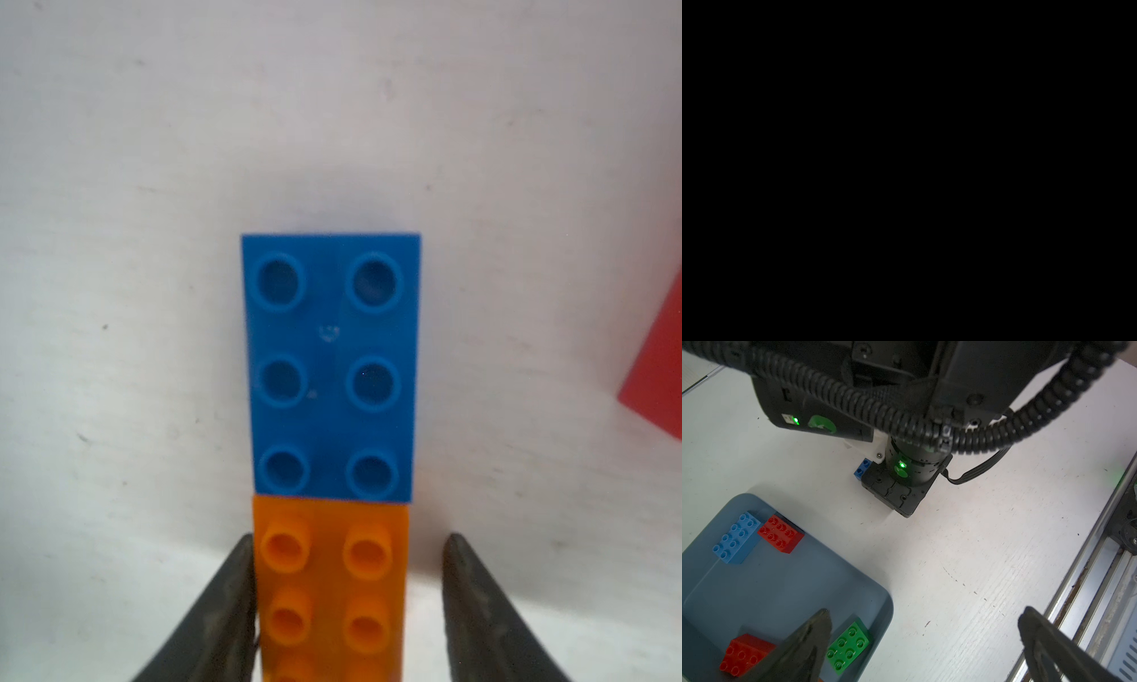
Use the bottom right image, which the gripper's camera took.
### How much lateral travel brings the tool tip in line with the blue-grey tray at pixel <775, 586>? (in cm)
Probably 22 centimeters to the left.

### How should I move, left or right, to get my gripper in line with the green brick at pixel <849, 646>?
left

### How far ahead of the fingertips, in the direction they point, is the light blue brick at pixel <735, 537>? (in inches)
The light blue brick at pixel <735, 537> is 6 inches ahead.

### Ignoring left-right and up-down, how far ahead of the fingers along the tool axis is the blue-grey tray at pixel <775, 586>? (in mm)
135 millimeters ahead.

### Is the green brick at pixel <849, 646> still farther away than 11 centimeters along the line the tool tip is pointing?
no

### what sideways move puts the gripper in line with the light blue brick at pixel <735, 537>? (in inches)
11 inches to the left, more or less.

